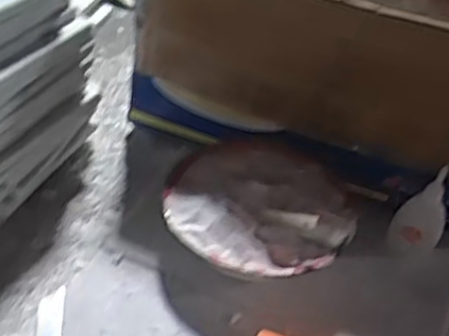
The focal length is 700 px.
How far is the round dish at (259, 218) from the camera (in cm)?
62.7
